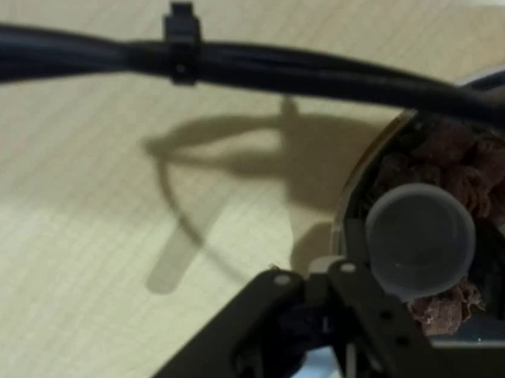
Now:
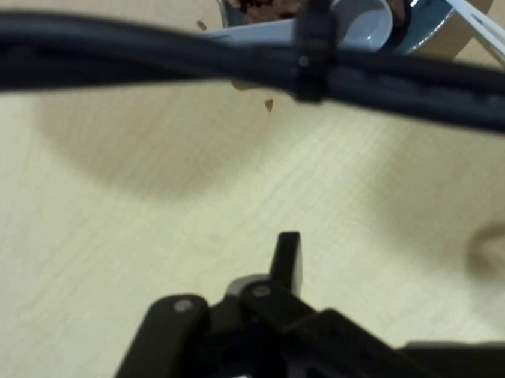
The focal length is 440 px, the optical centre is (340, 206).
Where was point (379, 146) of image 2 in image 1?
hidden
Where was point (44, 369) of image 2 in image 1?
out of view
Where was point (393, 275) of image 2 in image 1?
out of view
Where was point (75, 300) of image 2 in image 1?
out of view
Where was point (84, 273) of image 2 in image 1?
out of view
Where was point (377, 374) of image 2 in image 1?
on the gripper
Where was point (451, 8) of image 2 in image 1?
out of view
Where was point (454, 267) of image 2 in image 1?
out of view
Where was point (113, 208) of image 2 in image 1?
out of view
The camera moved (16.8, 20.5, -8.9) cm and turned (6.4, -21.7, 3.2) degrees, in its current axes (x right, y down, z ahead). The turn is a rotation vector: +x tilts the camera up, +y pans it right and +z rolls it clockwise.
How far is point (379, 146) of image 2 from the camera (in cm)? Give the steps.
Same point in image 1: hidden, so can't triangulate
Depth by eye ≈ 36.4 cm
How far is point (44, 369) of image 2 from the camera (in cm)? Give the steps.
Same point in image 1: out of view, so can't triangulate
Depth by eye ≈ 53.1 cm
